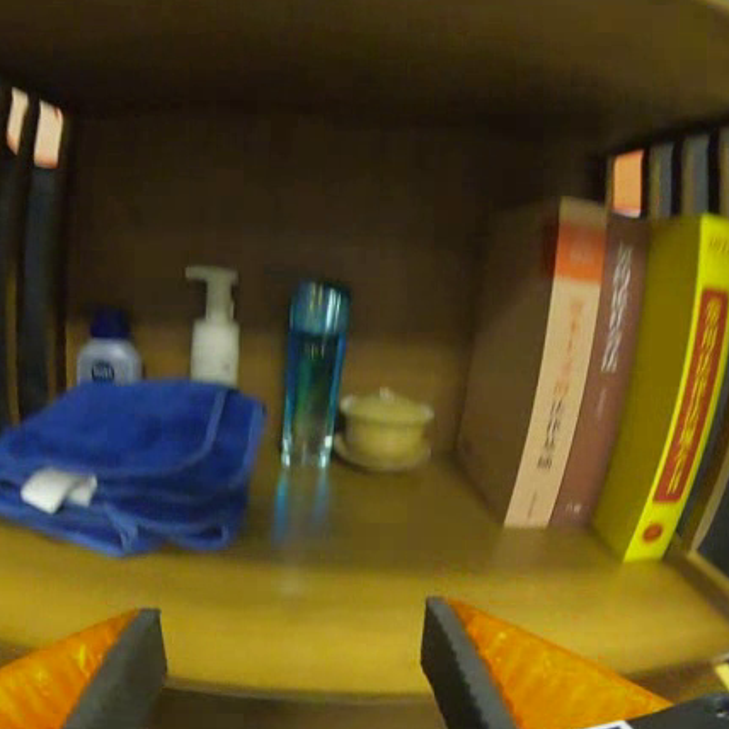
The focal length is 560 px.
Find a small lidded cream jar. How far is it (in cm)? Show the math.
Position in the image: (385, 428)
Opposite edges: (342, 427), (430, 432)
Apparent size = √((430 − 342)² + (432 − 427)²) = 88 px
Actual size ≈ 7.8 cm
Depth = focal length × actual size ÷ apparent size = 560 × 7.8 ÷ 88 = 49.6 cm
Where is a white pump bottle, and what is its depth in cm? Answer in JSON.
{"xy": [213, 327], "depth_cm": 50.4}
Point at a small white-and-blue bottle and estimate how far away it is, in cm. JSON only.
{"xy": [109, 353], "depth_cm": 50.6}
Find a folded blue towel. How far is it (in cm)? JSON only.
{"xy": [121, 462], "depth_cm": 34.0}
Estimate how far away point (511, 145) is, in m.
0.47
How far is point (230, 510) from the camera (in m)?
0.34
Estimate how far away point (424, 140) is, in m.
0.48
